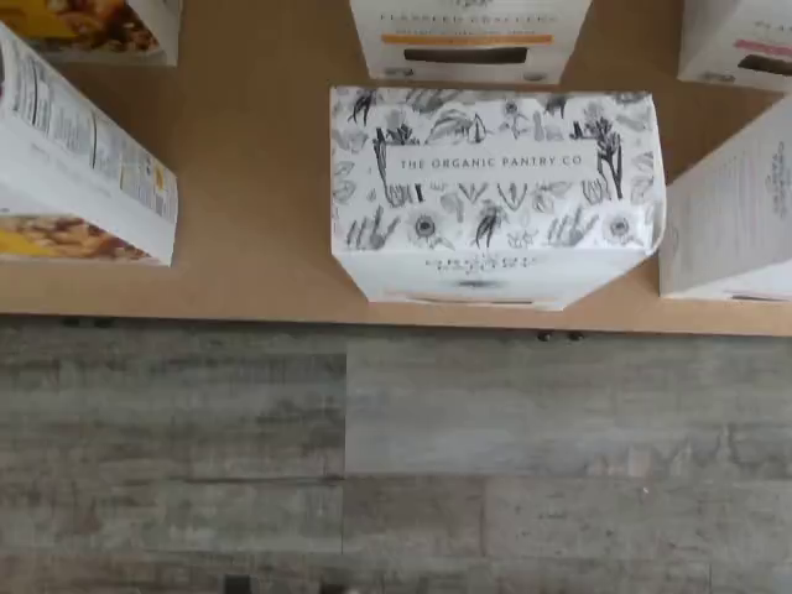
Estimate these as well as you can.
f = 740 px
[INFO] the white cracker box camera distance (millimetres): 273
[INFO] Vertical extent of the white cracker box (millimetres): 193
